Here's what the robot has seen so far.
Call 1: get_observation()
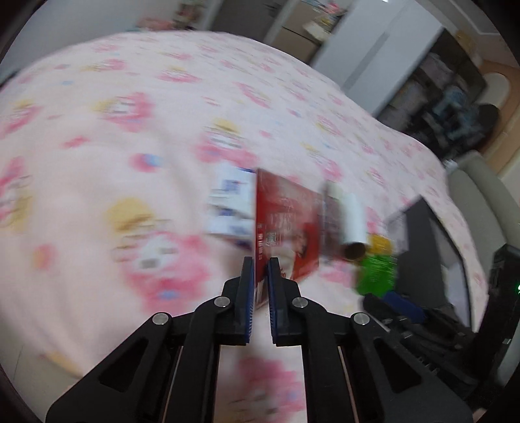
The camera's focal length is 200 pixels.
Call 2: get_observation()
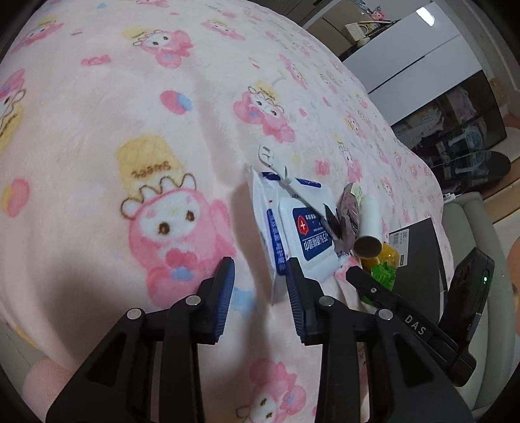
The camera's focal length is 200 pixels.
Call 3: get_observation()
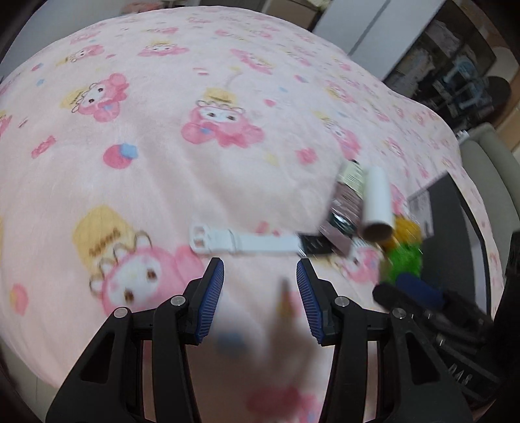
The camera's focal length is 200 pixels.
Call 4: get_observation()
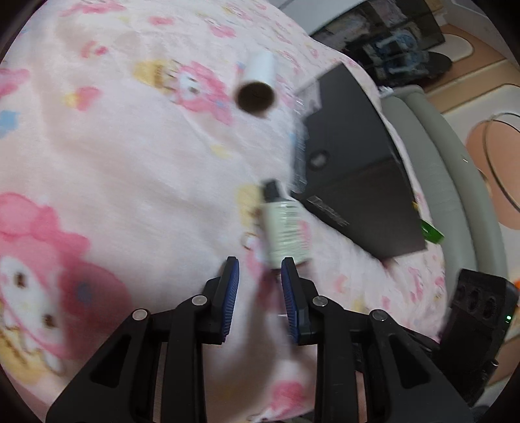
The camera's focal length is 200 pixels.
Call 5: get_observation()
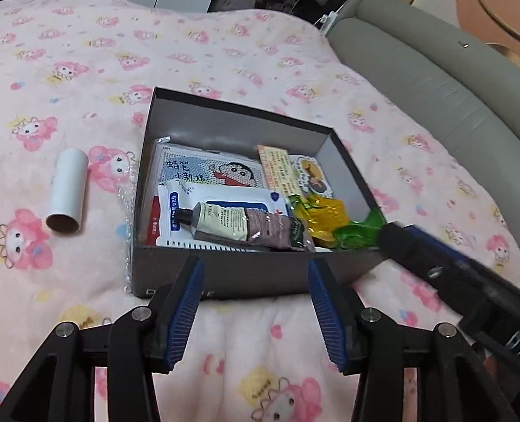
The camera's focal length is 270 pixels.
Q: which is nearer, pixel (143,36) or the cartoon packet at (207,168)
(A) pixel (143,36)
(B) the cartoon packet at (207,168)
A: B
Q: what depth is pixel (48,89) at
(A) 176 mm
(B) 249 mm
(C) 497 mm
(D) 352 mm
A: D
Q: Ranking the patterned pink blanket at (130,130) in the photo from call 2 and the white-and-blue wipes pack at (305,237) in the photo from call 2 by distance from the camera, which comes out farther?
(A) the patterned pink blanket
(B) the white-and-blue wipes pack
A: B
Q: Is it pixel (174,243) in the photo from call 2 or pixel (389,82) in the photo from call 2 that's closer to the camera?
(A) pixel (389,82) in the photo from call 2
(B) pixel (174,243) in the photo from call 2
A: B
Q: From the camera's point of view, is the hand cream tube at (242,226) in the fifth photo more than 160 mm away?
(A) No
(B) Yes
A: B
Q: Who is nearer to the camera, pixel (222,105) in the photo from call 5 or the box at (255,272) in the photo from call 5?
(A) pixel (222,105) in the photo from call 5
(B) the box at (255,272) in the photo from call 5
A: B
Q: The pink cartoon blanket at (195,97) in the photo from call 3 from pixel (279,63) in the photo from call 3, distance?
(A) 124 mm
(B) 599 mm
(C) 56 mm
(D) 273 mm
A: D
